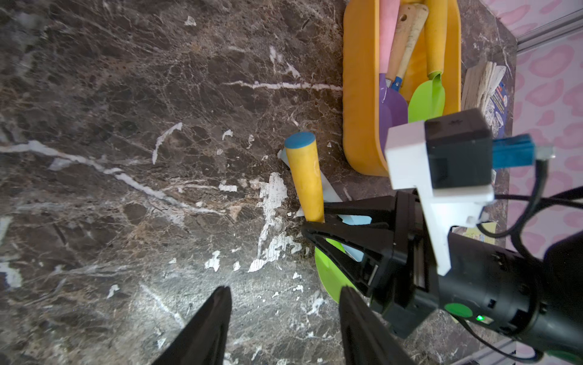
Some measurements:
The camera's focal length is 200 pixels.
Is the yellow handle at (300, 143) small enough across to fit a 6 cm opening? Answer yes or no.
Yes.
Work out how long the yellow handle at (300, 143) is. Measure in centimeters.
8
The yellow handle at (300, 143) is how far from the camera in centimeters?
18
